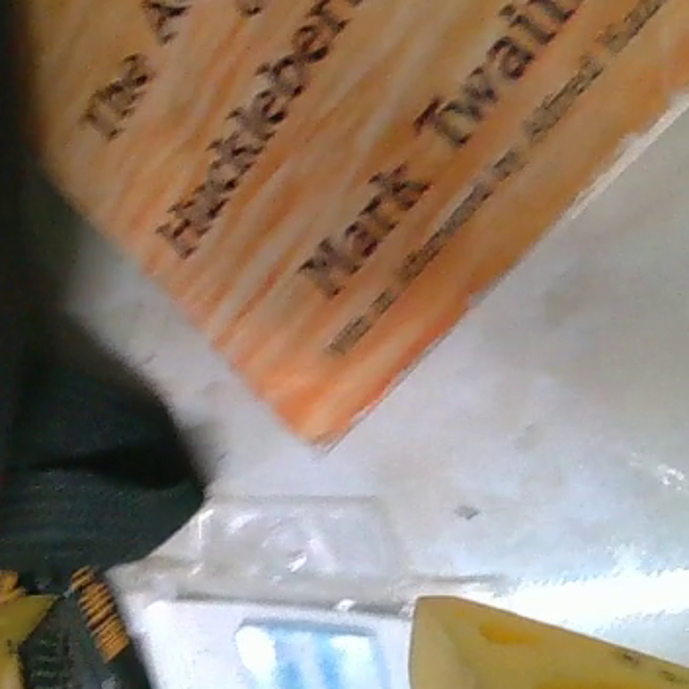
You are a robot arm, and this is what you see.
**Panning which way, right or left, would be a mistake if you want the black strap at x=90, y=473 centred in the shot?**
right

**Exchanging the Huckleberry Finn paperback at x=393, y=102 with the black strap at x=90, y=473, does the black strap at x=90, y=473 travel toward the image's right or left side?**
right

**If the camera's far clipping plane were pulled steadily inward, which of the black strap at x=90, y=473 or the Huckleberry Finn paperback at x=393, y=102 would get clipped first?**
the black strap

